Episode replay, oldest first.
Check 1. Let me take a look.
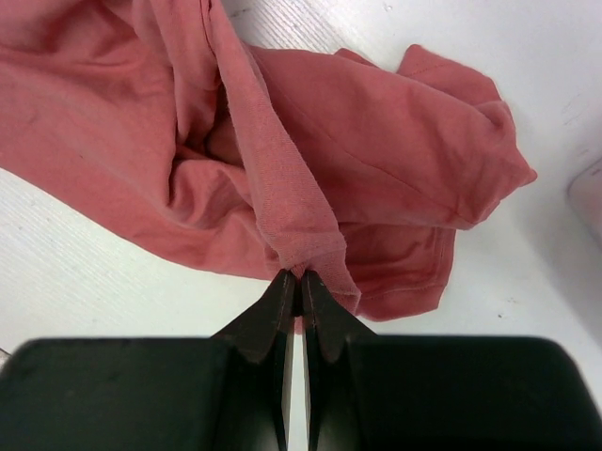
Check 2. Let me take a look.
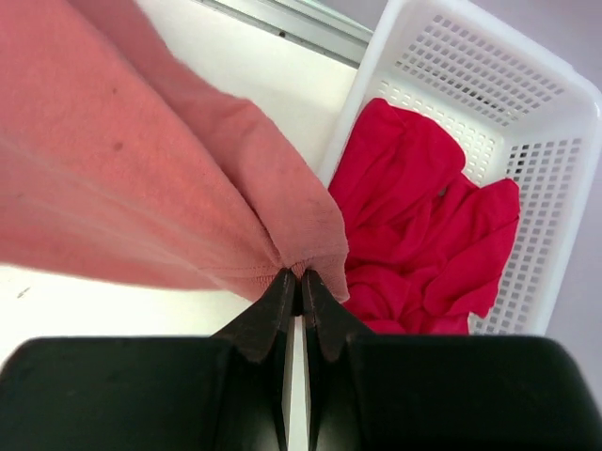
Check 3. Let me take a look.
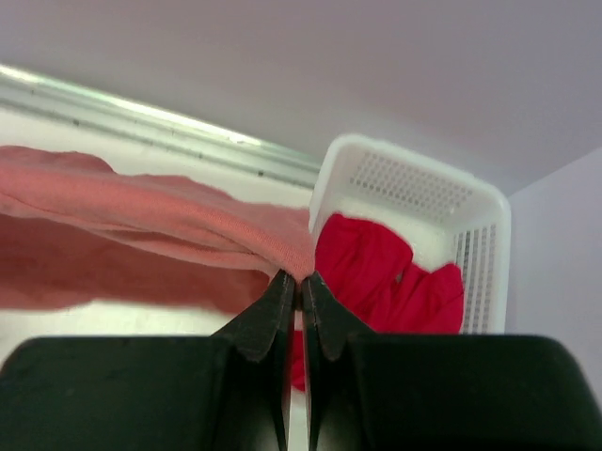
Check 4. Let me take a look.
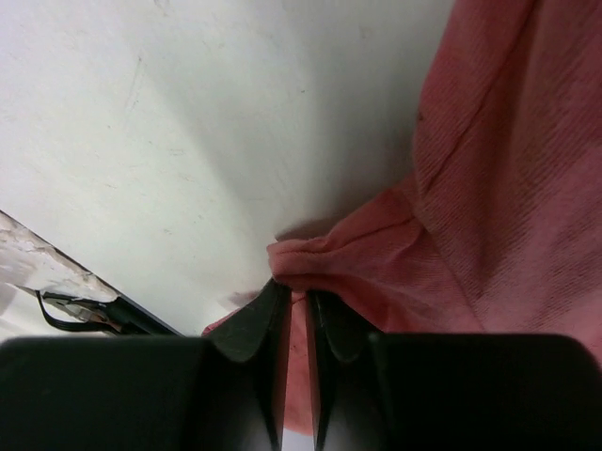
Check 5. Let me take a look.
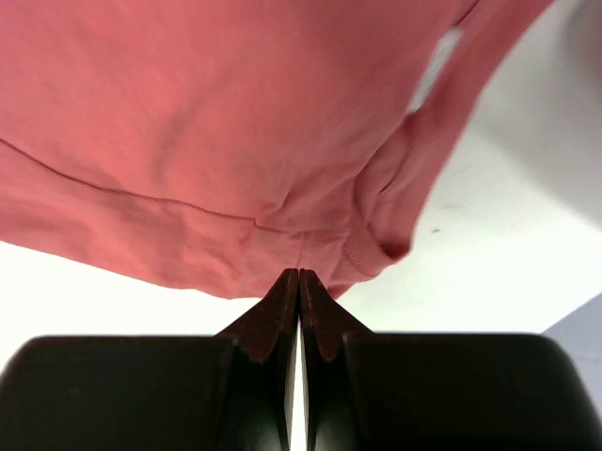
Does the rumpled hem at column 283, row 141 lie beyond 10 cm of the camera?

Yes

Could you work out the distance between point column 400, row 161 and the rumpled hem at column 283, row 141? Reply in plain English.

Point column 400, row 161 and the rumpled hem at column 283, row 141 are 5.1 cm apart.

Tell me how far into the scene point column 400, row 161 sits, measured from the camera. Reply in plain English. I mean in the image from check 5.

In camera coordinates, point column 400, row 161 has a depth of 15.6 cm.

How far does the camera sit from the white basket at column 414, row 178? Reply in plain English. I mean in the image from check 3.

The distance from the camera to the white basket at column 414, row 178 is 52.0 cm.

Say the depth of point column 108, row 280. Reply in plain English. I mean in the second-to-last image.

The range from the camera to point column 108, row 280 is 21.8 cm.

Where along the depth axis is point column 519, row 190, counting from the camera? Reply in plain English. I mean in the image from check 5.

From where the picture was taken, point column 519, row 190 is about 18.9 cm away.

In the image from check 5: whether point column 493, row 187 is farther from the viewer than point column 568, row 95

Yes

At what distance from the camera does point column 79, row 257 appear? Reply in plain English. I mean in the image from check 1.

Seen from the camera, point column 79, row 257 lies at a depth of 30.3 cm.

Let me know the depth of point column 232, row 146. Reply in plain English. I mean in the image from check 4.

The picture puts point column 232, row 146 at a depth of 9.9 cm.

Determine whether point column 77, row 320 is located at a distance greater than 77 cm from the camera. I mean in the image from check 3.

No

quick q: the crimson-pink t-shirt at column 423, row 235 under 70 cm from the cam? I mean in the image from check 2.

Yes

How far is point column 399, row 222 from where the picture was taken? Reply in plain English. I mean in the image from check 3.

The picture puts point column 399, row 222 at a depth of 57.8 cm.

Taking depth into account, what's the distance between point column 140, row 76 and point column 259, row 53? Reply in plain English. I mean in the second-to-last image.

The segment joining point column 140, row 76 and point column 259, row 53 has a length of 3.2 cm.

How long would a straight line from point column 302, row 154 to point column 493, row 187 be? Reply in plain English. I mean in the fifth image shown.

In the real scene, point column 302, row 154 and point column 493, row 187 are separated by 10.6 cm, point to point.

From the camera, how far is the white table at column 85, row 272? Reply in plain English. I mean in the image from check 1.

Measured from the camera, the white table at column 85, row 272 is 30.8 cm away.

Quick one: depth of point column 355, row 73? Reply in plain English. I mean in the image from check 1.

Measured from the camera, point column 355, row 73 is 21.9 cm away.

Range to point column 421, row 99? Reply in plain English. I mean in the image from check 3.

Point column 421, row 99 has a depth from the camera of 41.0 cm.

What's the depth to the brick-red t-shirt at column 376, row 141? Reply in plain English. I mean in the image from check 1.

The brick-red t-shirt at column 376, row 141 sits 22.6 cm from the camera.

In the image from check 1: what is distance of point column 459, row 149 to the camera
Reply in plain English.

Relative to the camera, point column 459, row 149 sits at a depth of 20.7 cm.

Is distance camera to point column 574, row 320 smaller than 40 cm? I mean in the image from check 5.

Yes

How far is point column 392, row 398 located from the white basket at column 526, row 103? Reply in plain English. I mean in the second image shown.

Point column 392, row 398 and the white basket at column 526, row 103 sit about 48.6 cm from each other.

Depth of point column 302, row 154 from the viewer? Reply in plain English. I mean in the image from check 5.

The z-distance from the camera to point column 302, row 154 is 14.4 cm.

